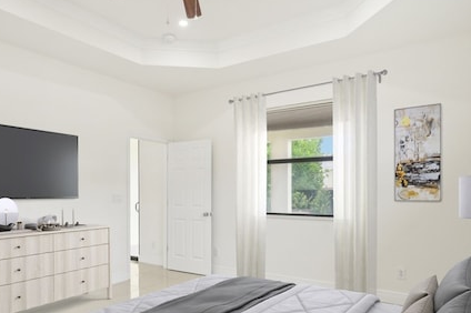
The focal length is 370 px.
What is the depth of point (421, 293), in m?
1.65
